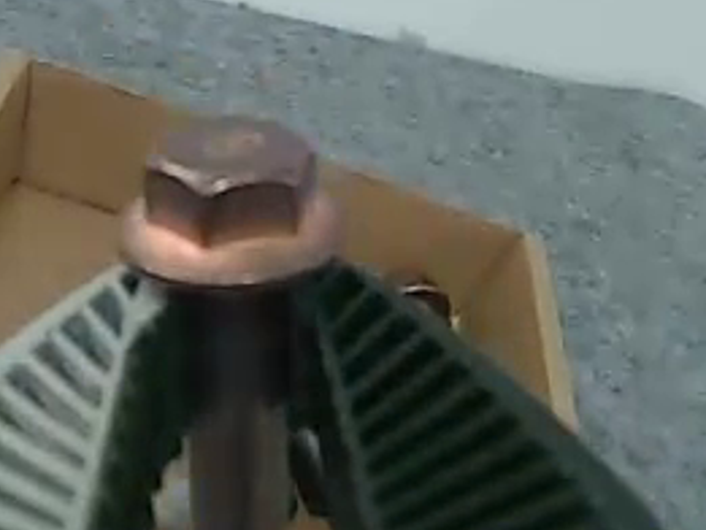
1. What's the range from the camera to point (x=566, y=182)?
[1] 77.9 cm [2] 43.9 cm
[2]
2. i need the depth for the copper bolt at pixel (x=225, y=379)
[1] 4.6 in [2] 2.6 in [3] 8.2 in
[1]
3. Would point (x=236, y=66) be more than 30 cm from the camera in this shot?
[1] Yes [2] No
[1]
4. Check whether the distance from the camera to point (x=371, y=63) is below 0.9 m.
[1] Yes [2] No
[1]
